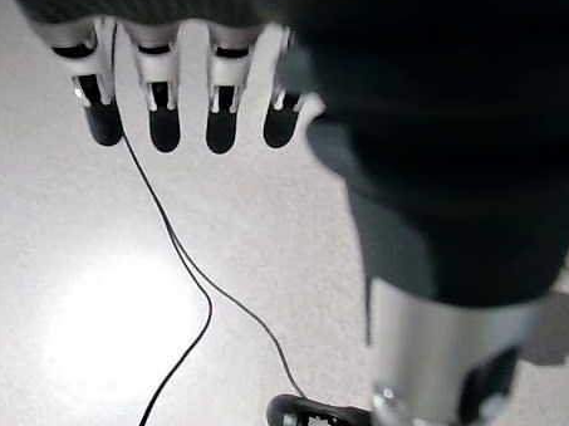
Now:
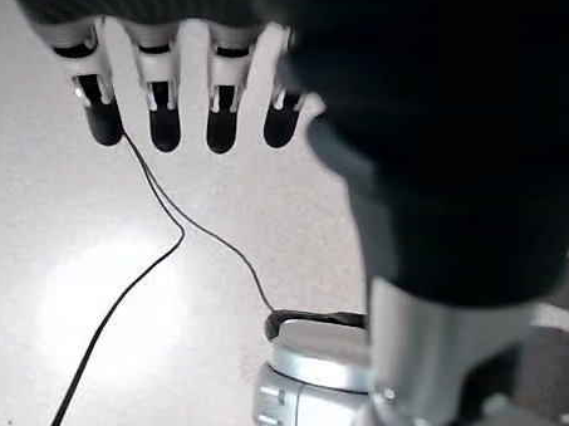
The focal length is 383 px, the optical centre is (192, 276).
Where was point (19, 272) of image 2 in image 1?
[25, 313]
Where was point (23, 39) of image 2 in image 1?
[60, 80]
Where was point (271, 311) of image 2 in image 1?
[277, 393]
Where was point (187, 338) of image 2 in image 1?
[185, 409]
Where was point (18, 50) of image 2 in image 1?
[54, 91]
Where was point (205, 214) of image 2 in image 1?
[218, 278]
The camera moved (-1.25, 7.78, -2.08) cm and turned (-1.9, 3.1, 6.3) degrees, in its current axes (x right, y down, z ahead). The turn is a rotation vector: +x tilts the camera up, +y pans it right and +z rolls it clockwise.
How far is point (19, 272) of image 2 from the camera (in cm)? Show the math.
Match in image 1: (25, 313)
Lens distortion: small
Corrected for the turn = (25, 313) rotated by (1.9, -3.1, -6.3) degrees = (5, 321)
Disparity in y = 321 - 272 = 49 px
Pixels from centre = 321 - 276 = 45 px
Depth = (focal length × move down - pixels from centre × move ahead) / disparity = (383 × 7.78 - 45 × (-2.08)) / 49 = (2979.74 - (-93.6)) / 49 = 3073.34 / 49 = 62.7 cm
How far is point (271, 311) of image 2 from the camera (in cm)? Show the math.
Match in image 1: (277, 393)
Lens distortion: small
Corrected for the turn = (277, 393) rotated by (1.9, -3.1, -6.3) degrees = (266, 369)
Disparity in y = 369 - 311 = 58 px
Pixels from centre = 369 - 276 = 93 px
Depth = (focal length × move down - pixels from centre × move ahead) / disparity = (383 × 7.78 - 93 × (-2.08)) / 58 = (2979.74 - (-193.44)) / 58 = 3173.18 / 58 = 54.7 cm
